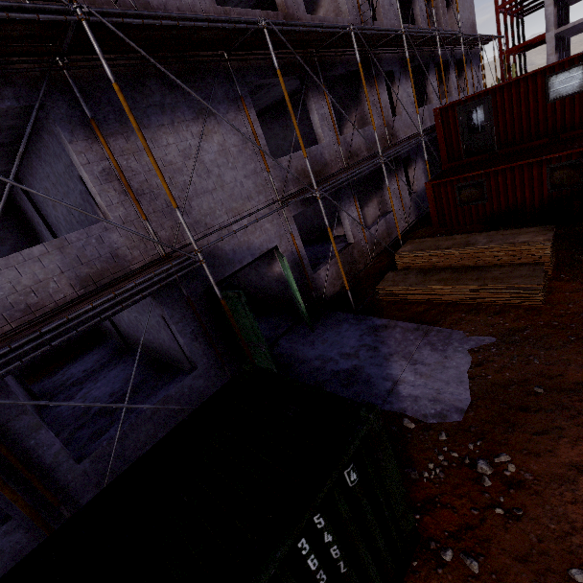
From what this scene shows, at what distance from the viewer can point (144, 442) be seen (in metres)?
6.99

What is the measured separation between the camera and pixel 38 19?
4.22m

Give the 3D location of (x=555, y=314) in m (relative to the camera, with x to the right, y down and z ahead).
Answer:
(6.34, 0.53, 7.28)

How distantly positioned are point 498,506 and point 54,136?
11078 mm

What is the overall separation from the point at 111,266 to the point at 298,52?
29.3 ft

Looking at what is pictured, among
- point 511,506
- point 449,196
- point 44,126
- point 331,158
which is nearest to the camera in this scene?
point 511,506

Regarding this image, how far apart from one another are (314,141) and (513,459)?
16.0 m

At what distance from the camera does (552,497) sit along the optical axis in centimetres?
417

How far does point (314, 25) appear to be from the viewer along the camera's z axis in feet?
26.8

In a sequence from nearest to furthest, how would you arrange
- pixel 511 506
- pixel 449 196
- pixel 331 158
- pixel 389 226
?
pixel 511 506 < pixel 331 158 < pixel 449 196 < pixel 389 226

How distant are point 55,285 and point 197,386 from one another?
151 inches

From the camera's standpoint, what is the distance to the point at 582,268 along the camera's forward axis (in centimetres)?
832

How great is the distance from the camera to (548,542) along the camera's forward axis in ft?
12.7

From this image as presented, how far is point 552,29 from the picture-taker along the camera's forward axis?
93.7ft

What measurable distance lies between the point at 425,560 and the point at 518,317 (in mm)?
5895

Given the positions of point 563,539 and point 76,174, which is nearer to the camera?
point 563,539

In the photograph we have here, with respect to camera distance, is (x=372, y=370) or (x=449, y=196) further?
(x=449, y=196)

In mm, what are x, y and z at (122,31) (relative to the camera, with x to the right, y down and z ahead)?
(-3016, -4648, 5465)

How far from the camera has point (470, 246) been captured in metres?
9.27

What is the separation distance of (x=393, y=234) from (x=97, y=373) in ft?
47.8

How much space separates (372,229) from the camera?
45.0 ft

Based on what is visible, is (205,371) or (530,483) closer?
(530,483)

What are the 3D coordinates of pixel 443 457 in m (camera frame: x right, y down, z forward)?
(2.56, 2.79, 5.15)
